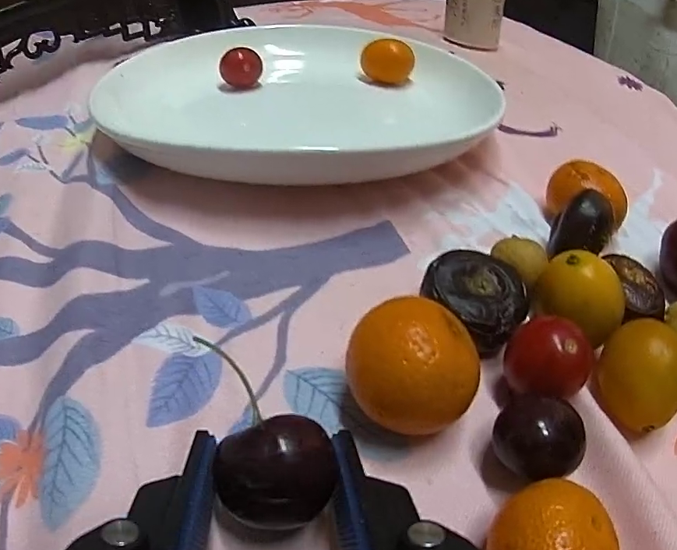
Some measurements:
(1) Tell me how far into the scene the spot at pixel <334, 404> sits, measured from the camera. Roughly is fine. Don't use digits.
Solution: Fifteen centimetres
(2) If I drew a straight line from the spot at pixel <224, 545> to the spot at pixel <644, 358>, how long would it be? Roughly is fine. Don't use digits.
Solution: Fourteen centimetres
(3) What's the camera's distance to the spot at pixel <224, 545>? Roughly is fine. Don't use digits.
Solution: Eleven centimetres
